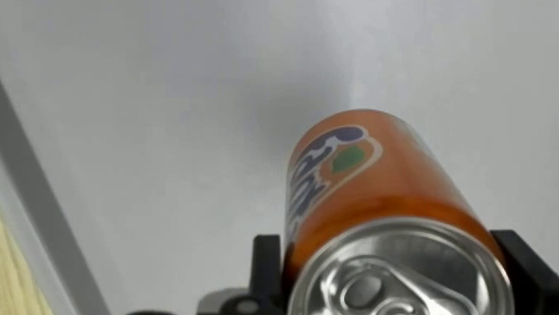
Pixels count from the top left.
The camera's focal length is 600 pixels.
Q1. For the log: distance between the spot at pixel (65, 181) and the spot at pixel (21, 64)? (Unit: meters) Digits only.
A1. 0.056

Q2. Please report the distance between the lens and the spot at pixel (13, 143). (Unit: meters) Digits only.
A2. 0.268

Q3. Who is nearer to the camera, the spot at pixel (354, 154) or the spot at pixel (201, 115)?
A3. spot at pixel (354, 154)

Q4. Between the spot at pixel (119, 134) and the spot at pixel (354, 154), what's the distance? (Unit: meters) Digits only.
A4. 0.143

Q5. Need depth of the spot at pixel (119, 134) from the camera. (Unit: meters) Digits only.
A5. 0.279

